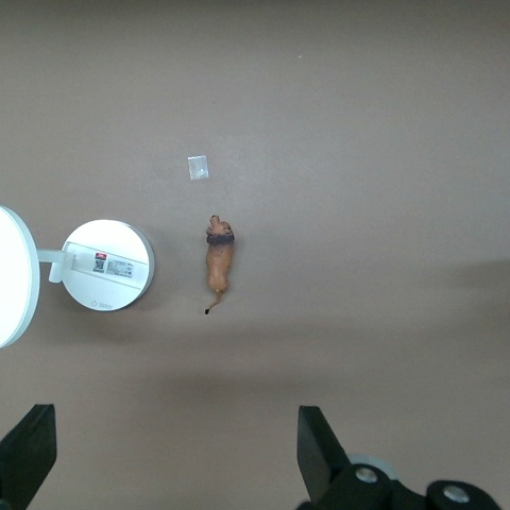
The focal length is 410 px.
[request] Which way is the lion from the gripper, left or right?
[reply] Right
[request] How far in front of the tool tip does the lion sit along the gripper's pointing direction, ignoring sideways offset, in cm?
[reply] 33.4cm
